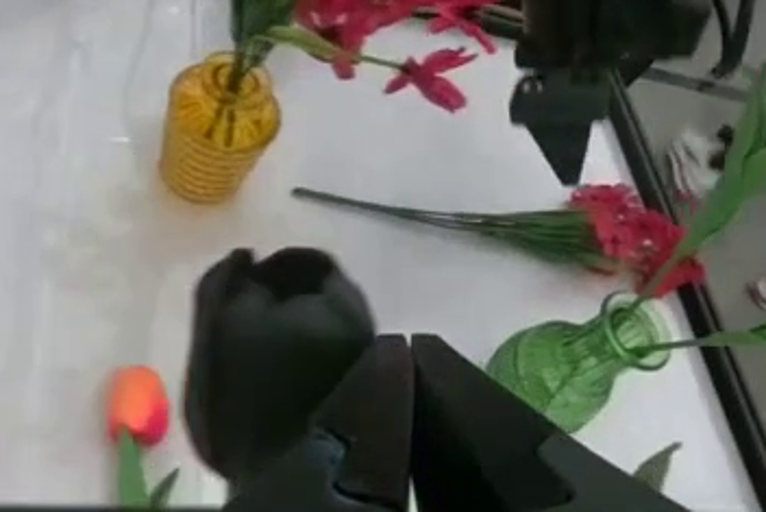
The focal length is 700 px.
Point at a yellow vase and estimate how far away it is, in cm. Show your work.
Pixel: (218, 123)
Edges: (167, 119), (272, 138)
Size in pixels = √((272 − 167)² + (138 − 119)²) = 107 px
Real size ≈ 6.7 cm
Distance = focal length × real size ÷ size in pixels = 700 × 6.7 ÷ 107 = 43.8 cm
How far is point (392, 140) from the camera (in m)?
0.602
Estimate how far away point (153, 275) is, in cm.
45.4
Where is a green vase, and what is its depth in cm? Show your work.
Pixel: (556, 364)
Edges: (557, 321), (611, 392)
Size in pixels = √((611 − 557)² + (392 − 321)²) = 89 px
Real size ≈ 5.4 cm
Distance = focal length × real size ÷ size in pixels = 700 × 5.4 ÷ 89 = 42.5 cm
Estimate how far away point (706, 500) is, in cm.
53.7
